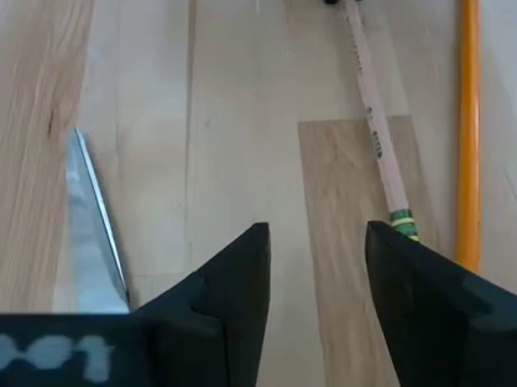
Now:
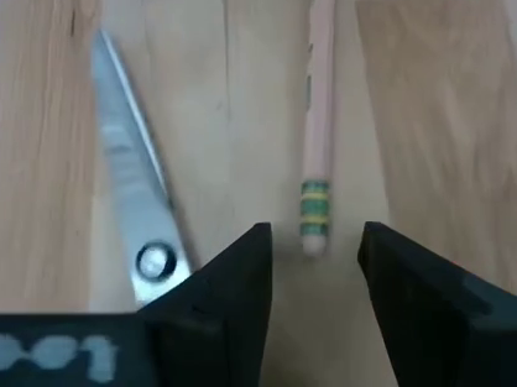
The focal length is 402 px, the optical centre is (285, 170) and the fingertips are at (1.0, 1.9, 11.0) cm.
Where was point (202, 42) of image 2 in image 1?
[166, 148]
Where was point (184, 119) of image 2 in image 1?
[145, 216]
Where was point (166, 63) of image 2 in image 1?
[132, 165]
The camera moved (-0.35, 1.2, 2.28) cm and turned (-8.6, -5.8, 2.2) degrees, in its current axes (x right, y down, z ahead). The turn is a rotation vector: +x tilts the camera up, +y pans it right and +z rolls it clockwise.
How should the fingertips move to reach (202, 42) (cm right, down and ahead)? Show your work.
Match in image 1: (166, 148)
Lens distortion: small
Corrected for the turn = (166, 148) rotated by (8.6, 5.8, -2.2) degrees = (205, 92)
Disparity in y = 92 - 42 = 50 px
Pixels from centre = 92 - 170 = -78 px
Depth = (focal length × move down - pixels from centre × move ahead) / disparity = (402 × 1.2 - (-78) × 2.28) / 50 = (482.4 - (-177.84)) / 50 = 660.24 / 50 = 13.2 cm
Right of the camera = (x - centre x) × depth / focal length = (202 - 285) × 13.2 / 402 = -2.7 cm
Down from the camera = (y - centre y) × depth / focal length = (42 - 170) × 13.2 / 402 = -4.2 cm
Offset = (right, down, depth) - fingertips = (-2.7, -4.2, 13.2) - (1.0, 1.9, 11.0) = (-3.7, -6.1, 2.2) cm
If I closed now, would that point be between the fingertips? no
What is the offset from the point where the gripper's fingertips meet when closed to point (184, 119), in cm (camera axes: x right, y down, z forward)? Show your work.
Match in image 1: (145, 216)
Lens distortion: small
Corrected for the turn = (145, 216) rotated by (8.6, 5.8, -2.2) degrees = (191, 159)
Disparity in y = 159 - 119 = 40 px
Pixels from centre = 159 - 170 = -11 px
Depth = (focal length × move down - pixels from centre × move ahead) / disparity = (402 × 1.2 - (-11) × 2.28) / 40 = (482.4 - (-25.08)) / 40 = 507.48 / 40 = 12.7 cm
Right of the camera = (x - centre x) × depth / focal length = (184 - 285) × 12.7 / 402 = -3.2 cm
Down from the camera = (y - centre y) × depth / focal length = (119 - 170) × 12.7 / 402 = -1.6 cm
Offset = (right, down, depth) - fingertips = (-3.2, -1.6, 12.7) - (1.0, 1.9, 11.0) = (-4.2, -3.5, 1.7) cm
If I closed now, would that point be between the fingertips? no
